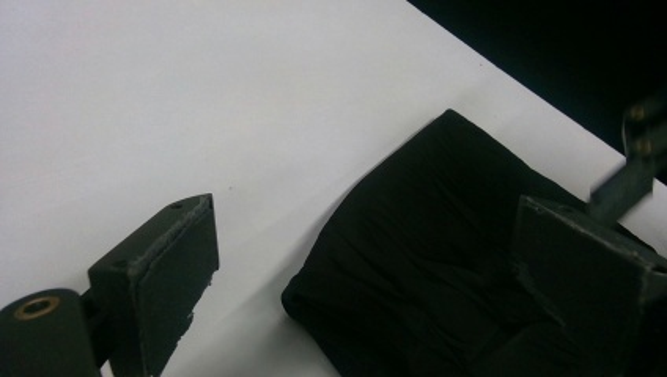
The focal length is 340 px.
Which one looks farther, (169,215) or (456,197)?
(456,197)

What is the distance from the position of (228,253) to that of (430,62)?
297 mm

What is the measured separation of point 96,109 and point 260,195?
9.4cm

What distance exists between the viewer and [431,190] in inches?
8.52

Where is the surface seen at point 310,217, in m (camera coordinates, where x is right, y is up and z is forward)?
(-0.012, -0.015, 0.175)

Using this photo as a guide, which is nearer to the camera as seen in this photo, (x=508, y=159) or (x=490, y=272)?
(x=490, y=272)

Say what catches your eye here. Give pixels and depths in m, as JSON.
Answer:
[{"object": "crumpled black cloth", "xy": [441, 236], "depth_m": 0.194}]

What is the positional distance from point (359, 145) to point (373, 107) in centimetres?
5.0

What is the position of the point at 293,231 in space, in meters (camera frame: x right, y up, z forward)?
(-0.019, -0.021, 0.166)

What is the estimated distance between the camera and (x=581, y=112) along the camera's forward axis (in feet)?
1.271

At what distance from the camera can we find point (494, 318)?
0.553 ft

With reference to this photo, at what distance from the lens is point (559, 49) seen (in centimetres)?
41.2

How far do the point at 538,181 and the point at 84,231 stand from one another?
285mm

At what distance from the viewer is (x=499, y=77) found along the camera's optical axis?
393mm

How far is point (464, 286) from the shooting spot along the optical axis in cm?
17.5

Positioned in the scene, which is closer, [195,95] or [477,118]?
[195,95]

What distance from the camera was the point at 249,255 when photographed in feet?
0.492

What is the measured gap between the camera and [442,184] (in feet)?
0.736
